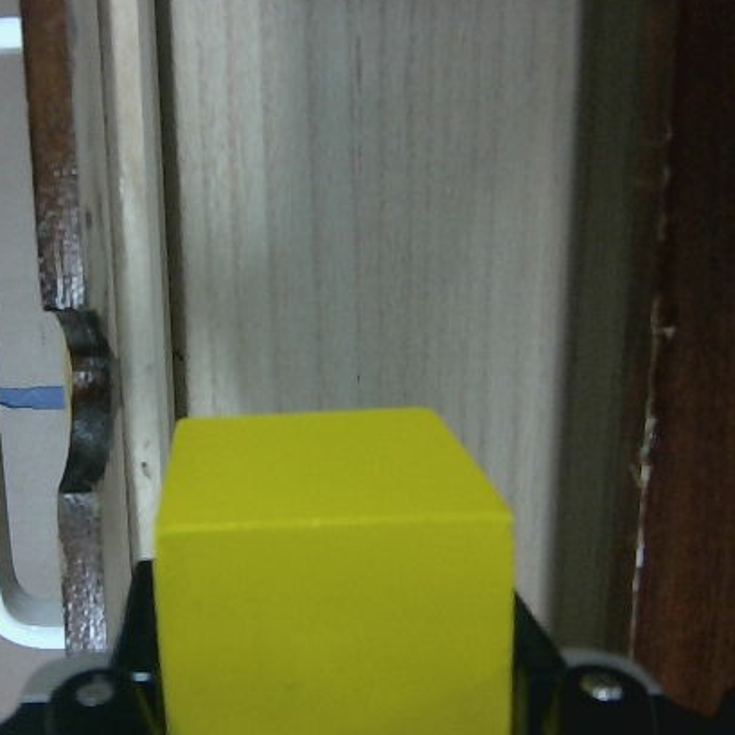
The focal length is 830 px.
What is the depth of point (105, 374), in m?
0.195
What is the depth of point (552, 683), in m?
0.115
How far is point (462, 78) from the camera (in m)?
0.232
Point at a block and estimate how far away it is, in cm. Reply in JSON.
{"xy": [333, 547], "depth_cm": 11.2}
